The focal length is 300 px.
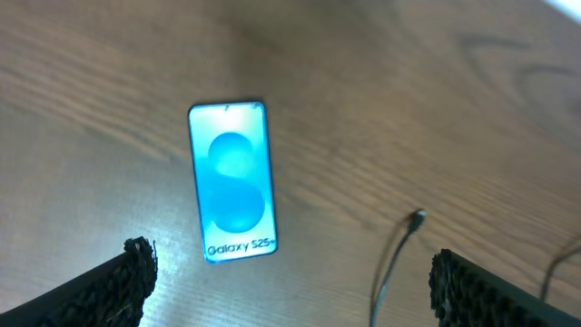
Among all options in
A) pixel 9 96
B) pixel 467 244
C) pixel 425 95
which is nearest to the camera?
pixel 9 96

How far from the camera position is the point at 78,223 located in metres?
0.277

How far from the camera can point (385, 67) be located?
1.086 ft

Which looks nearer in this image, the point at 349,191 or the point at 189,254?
the point at 189,254

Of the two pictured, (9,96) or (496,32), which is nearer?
(9,96)

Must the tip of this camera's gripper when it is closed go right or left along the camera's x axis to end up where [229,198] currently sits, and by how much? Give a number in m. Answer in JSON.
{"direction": "left", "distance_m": 0.063}

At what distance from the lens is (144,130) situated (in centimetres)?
28.3

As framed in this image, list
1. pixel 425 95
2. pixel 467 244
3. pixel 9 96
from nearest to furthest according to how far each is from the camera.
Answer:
1. pixel 9 96
2. pixel 425 95
3. pixel 467 244

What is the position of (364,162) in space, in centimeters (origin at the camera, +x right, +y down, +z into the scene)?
(8.1, -0.2, 33.5)

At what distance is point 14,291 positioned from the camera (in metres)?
0.270

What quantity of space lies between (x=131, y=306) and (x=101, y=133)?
23.8 cm

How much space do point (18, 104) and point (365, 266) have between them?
0.382 metres

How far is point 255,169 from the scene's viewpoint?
0.302m

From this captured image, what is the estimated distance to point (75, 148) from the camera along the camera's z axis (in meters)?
0.272

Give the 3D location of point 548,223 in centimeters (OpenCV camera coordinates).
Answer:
(35.0, 8.2, 39.9)

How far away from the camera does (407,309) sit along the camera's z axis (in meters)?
0.362

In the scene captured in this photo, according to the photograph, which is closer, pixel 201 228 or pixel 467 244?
pixel 201 228

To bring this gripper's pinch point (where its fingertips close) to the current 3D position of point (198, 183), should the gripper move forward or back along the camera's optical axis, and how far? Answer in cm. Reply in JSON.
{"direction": "forward", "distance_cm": 19.7}

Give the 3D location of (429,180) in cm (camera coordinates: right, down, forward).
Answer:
(16.5, 2.0, 35.4)

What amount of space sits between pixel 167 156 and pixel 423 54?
0.304 metres

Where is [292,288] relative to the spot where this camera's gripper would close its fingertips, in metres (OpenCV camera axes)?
(0.001, 0.105, 0.233)

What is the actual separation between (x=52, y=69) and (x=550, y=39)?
0.567m

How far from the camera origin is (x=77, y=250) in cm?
27.9

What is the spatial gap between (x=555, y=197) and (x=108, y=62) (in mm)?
563

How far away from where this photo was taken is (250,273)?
31.6cm

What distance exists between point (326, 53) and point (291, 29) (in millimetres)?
44

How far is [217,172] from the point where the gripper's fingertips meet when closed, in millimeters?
214
